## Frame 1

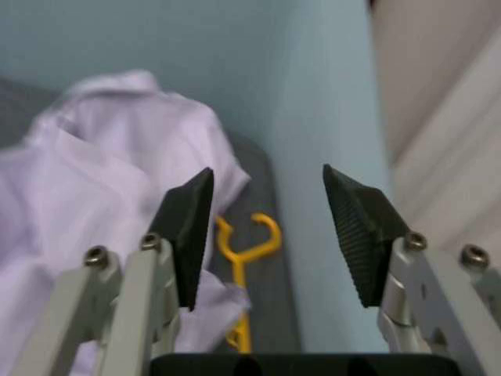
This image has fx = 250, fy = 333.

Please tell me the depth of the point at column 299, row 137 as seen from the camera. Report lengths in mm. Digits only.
446
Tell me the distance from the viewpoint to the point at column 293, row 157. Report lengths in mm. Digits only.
465
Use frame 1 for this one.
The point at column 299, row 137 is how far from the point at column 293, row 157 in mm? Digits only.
32
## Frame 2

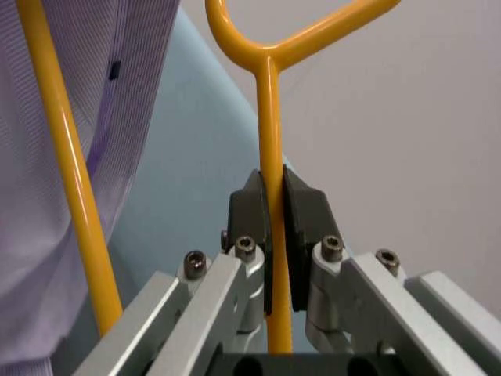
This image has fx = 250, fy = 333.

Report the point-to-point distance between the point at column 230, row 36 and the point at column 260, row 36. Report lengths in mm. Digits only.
531
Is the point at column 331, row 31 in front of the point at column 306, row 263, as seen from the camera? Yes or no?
No.
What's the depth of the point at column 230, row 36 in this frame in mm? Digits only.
132
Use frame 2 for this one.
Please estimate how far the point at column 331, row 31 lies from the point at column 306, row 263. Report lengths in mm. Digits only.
87
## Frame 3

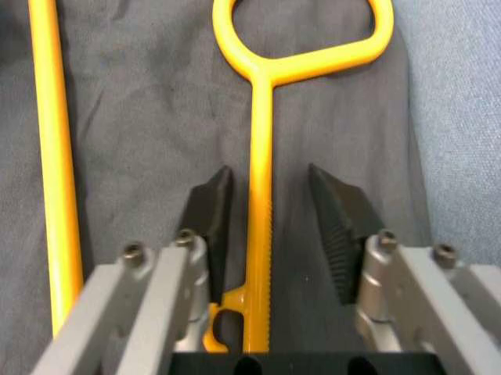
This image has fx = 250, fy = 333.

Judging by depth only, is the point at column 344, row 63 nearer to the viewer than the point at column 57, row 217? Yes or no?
No.
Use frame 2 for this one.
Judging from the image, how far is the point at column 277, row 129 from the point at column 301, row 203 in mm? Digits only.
34
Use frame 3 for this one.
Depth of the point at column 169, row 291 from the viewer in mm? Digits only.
68
